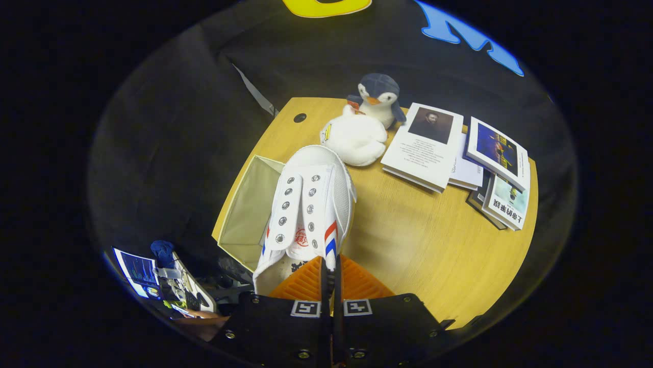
What's the camera's distance to the shoe located at column 308, row 204, in millimetres?
Answer: 151
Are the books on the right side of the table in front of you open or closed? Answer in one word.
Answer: Closed
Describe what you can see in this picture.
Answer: A white shoe is at your gripper above a light wooden table that holds a penguin plush, a white plush toy, several books and a greenish box.
Check which of the box located at column 250, row 209 and the light wooden table located at column 418, row 240 is farther from the camera.
Answer: box
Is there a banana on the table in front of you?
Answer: No, there is no banana on the table.
